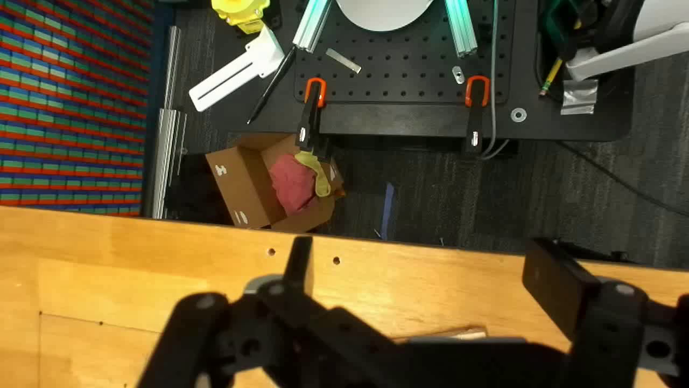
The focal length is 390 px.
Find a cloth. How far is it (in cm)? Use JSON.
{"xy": [293, 177], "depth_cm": 129.7}
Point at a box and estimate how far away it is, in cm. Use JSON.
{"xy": [240, 163], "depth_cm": 119.4}
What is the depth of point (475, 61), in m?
0.550
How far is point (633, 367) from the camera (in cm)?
7.9
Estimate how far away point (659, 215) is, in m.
1.123
